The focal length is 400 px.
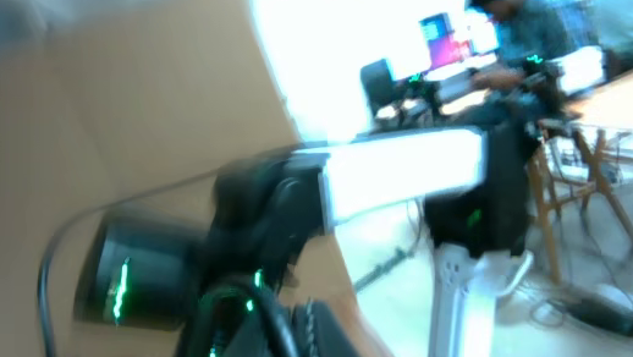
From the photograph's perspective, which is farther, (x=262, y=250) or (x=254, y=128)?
(x=254, y=128)

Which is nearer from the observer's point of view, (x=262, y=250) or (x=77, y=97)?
(x=262, y=250)

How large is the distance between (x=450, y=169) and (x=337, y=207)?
0.402 feet

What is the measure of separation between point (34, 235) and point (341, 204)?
2.559 feet

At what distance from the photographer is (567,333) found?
5.071ft

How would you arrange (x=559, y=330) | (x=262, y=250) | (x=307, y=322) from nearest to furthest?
(x=307, y=322) → (x=262, y=250) → (x=559, y=330)

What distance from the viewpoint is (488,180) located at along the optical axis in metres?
0.371

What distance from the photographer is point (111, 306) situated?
0.213m

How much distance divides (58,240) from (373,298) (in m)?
1.424

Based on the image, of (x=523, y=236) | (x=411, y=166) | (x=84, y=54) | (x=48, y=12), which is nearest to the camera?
(x=411, y=166)

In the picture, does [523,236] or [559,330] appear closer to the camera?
[523,236]

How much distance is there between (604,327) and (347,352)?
1859mm

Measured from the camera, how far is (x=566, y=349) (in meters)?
1.489

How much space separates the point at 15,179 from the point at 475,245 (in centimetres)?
83.9

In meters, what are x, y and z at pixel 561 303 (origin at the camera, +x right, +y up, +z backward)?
(0.997, -0.512, -1.666)

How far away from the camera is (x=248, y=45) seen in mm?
841

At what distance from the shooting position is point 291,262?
0.257 metres

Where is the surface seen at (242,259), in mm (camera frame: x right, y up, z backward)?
(-46, -51, -244)

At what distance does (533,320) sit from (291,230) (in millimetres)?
1735

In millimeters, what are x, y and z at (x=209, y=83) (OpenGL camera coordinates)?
(-228, 200, -831)

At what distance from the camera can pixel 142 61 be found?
78.5 cm

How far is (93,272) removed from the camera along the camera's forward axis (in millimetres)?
213

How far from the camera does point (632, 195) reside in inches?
79.62
